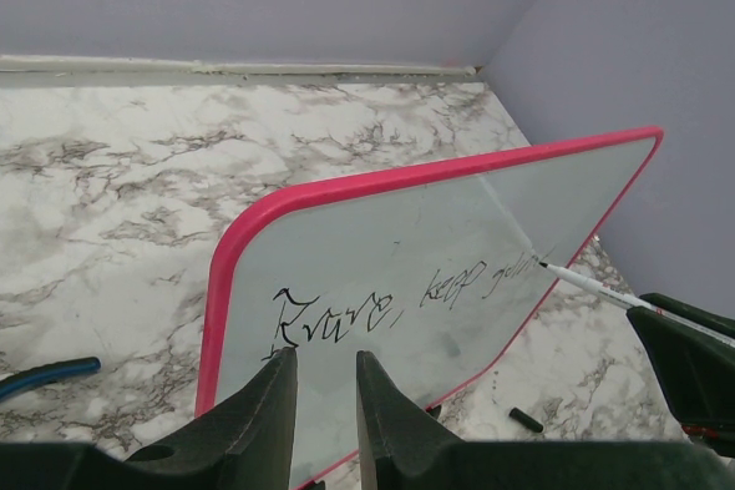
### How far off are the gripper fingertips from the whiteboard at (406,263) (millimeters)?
approx. 85 millimeters

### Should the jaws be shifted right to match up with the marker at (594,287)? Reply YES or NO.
YES

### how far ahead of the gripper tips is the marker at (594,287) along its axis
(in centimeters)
approx. 14.3 centimeters

